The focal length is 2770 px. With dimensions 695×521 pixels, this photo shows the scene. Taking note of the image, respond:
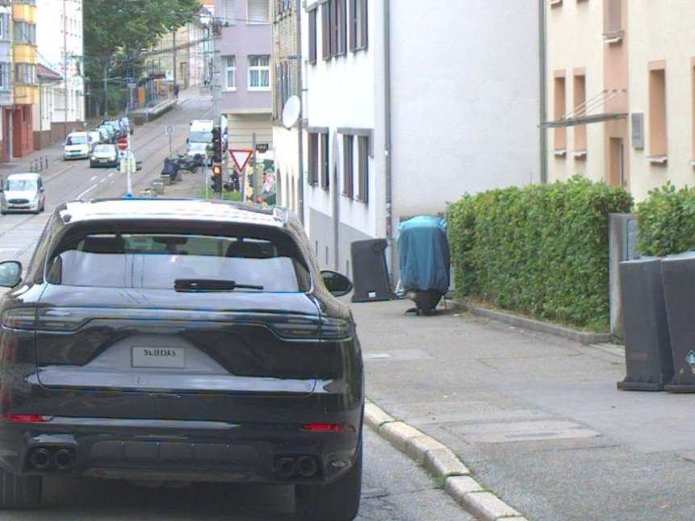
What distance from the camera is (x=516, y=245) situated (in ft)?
121

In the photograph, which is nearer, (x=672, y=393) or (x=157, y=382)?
(x=157, y=382)

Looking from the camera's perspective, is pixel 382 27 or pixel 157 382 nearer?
pixel 157 382

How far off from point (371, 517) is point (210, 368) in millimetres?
1436

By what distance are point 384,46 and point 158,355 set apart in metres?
40.1

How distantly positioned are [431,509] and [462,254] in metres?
23.4

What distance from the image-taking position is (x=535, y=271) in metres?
35.2

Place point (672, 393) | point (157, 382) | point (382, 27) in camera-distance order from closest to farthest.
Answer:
point (157, 382) < point (672, 393) < point (382, 27)

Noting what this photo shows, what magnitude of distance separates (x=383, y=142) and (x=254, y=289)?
41.2m

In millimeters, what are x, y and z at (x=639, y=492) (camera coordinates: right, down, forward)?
(1500, 1188, 14331)

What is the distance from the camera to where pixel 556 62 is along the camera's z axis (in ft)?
165

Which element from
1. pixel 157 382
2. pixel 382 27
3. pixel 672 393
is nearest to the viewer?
pixel 157 382

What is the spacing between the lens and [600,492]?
14.5 metres

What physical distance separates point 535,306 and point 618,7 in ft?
37.3

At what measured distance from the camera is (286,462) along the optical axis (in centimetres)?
1327

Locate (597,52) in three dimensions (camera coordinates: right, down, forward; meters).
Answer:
(4.20, -3.48, 46.78)

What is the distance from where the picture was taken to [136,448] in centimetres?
1318

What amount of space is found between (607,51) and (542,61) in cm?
489

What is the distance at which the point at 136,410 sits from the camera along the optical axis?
1321 cm

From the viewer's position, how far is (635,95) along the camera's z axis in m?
43.2

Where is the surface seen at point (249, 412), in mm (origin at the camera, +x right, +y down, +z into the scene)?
(-466, 724, 13250)

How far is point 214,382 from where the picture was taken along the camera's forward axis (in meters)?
13.3
